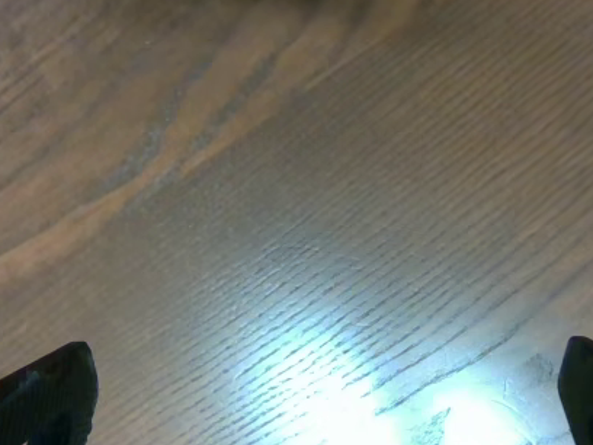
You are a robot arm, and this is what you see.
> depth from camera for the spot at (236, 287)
around 248 millimetres
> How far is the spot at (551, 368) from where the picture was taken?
around 244 millimetres
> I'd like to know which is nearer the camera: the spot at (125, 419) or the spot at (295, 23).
the spot at (295, 23)
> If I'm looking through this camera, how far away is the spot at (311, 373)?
around 254 millimetres
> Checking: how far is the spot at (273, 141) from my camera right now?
around 234 millimetres
